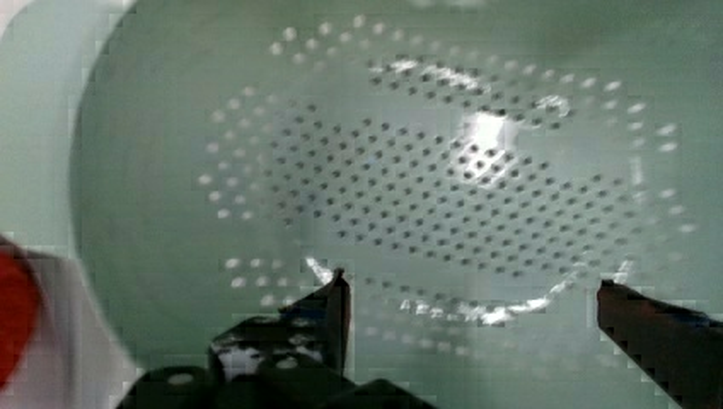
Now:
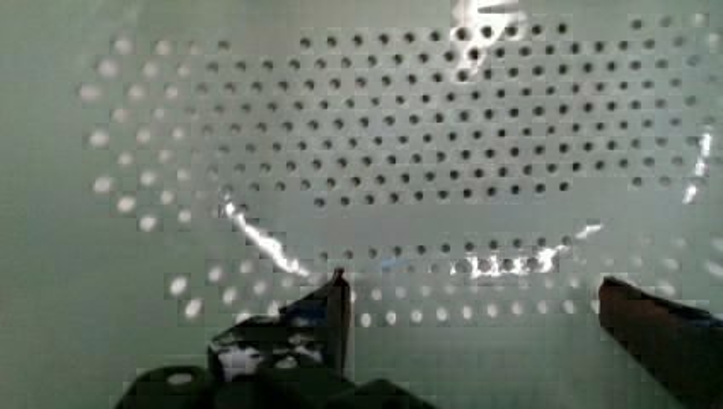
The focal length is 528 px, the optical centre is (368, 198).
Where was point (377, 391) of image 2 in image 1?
on the gripper
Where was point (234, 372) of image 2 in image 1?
on the gripper
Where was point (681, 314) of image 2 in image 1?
on the gripper
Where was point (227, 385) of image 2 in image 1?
on the gripper
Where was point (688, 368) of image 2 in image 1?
on the gripper
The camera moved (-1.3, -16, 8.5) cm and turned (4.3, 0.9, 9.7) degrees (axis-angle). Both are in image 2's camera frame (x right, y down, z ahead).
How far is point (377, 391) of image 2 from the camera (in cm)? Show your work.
Same point in image 1: it moves with the camera, so can't triangulate
Depth ≈ 8.6 cm
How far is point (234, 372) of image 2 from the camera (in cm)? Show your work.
Same point in image 1: it moves with the camera, so can't triangulate
Depth ≈ 10.6 cm
